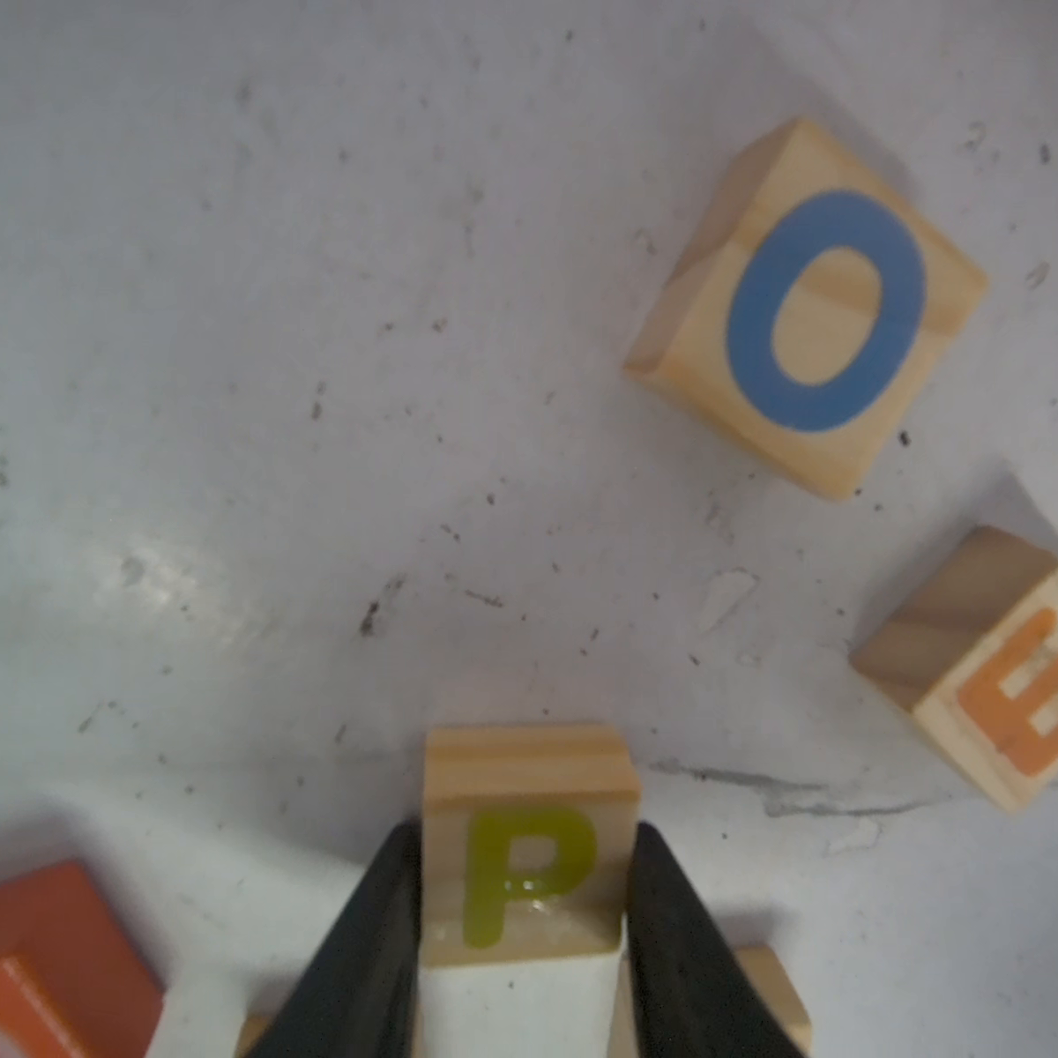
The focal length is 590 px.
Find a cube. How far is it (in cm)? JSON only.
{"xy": [529, 813], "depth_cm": 8.0}
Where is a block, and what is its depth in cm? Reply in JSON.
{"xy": [817, 299], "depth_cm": 6.7}
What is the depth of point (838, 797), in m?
0.11
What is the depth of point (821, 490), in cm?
7.4
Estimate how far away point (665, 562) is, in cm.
8.9
